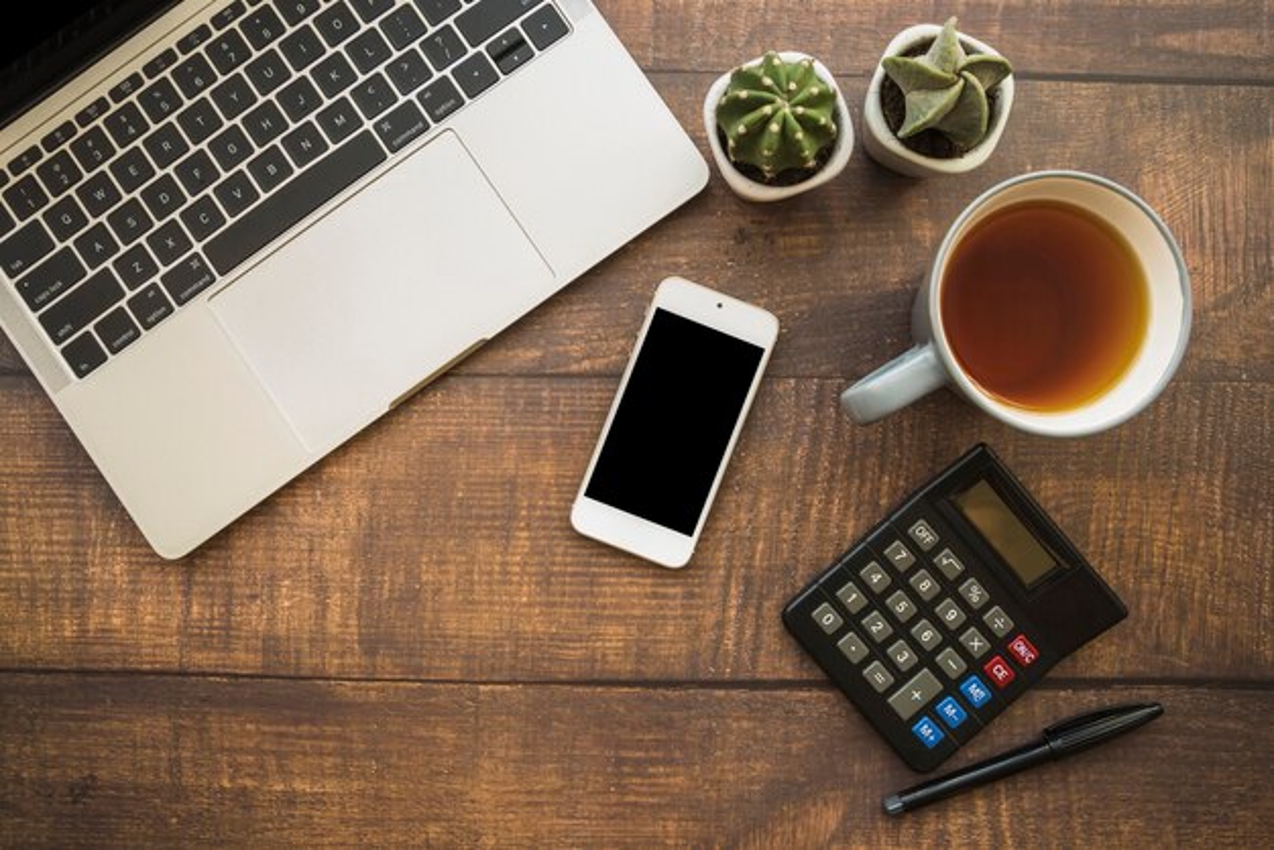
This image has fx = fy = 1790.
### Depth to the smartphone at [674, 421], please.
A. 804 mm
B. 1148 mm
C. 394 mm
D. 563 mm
A

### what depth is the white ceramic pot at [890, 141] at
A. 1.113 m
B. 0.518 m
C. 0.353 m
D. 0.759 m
D

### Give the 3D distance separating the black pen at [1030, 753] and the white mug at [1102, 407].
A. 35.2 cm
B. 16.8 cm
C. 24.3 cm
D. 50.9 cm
B

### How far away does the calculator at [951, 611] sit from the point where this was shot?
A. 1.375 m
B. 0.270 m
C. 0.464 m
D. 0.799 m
D

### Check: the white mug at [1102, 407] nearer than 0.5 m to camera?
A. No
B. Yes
A

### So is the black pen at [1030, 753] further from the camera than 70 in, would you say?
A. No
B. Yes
A

